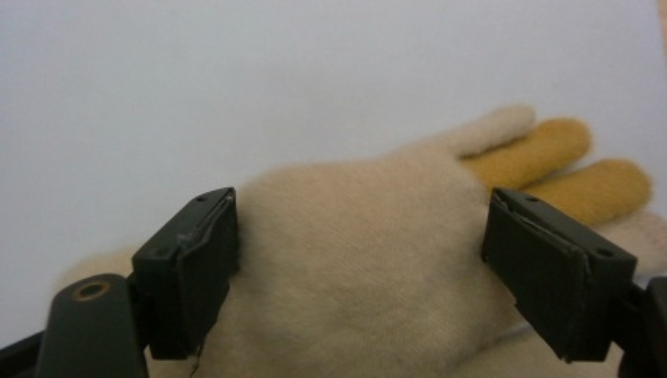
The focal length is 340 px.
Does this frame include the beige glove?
yes
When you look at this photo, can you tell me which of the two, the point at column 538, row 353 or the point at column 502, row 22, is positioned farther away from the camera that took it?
the point at column 502, row 22
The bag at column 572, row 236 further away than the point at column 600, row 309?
I'd need a view that shows the bag, and this one doesn't.
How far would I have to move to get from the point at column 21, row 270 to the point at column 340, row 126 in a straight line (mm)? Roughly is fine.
132 mm
